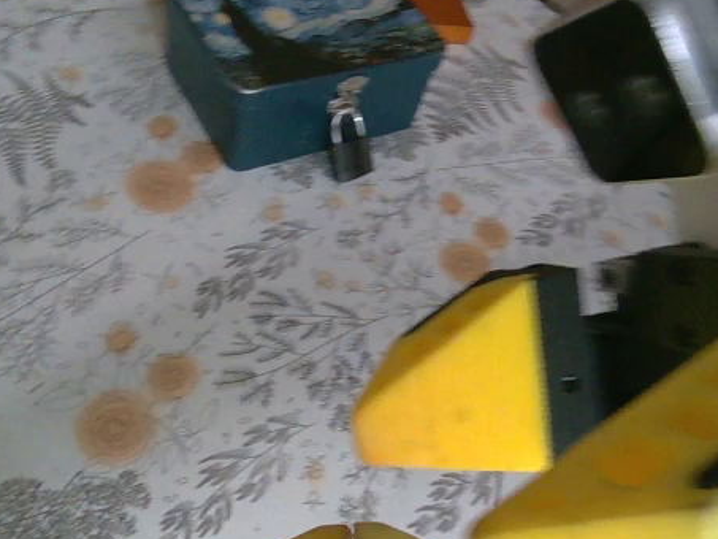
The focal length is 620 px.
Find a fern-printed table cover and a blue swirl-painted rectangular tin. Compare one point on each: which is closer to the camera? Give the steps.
Fern-printed table cover: at (106, 340), depth ≈ 35.7 cm
Blue swirl-painted rectangular tin: at (268, 30), depth ≈ 40.9 cm
Comparison: 35.7 < 40.9
Closer: fern-printed table cover
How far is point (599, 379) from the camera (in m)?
0.178
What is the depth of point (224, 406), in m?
0.353
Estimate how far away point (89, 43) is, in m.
0.471
